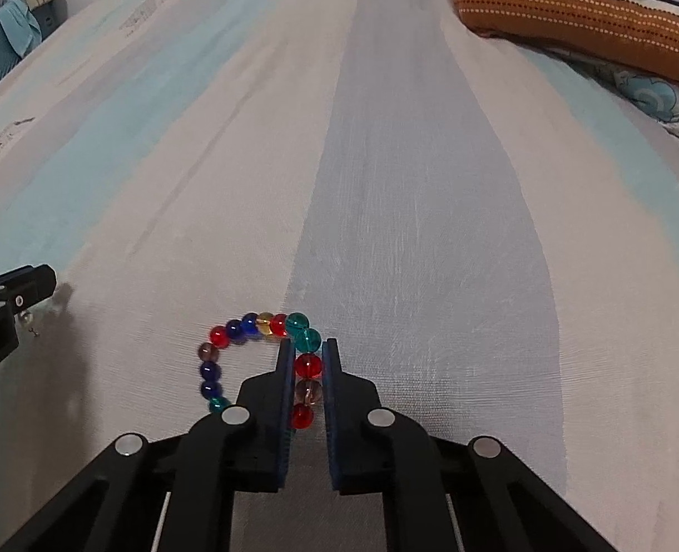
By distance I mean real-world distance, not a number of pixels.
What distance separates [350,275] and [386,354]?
0.152ft

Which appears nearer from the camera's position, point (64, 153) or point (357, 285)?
point (357, 285)

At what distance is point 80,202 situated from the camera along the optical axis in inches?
8.34

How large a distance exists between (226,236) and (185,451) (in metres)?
0.151

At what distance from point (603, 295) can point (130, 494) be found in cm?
24.5

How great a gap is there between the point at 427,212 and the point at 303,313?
9.9cm

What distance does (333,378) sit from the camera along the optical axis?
9.3 cm

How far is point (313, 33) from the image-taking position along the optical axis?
40.3 cm

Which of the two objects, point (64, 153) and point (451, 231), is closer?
point (451, 231)

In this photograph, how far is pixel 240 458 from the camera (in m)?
0.062

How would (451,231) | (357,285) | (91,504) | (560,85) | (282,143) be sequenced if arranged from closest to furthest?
(91,504) → (357,285) → (451,231) → (282,143) → (560,85)

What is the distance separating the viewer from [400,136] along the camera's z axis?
0.830ft

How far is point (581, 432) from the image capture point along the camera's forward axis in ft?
0.429

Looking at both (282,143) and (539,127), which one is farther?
(539,127)

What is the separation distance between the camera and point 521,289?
175mm

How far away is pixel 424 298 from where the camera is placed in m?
0.172

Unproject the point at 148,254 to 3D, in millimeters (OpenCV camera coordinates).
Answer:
(-115, -12, 183)

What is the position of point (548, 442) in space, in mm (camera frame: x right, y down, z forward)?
(103, 81, 130)

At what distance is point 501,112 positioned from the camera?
290 millimetres

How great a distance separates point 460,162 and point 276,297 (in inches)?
6.67

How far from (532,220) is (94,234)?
0.301m

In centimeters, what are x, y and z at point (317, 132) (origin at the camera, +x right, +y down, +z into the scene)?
(-1.6, -11.3, 25.3)

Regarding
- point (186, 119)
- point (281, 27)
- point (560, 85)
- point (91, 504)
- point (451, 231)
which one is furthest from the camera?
point (281, 27)
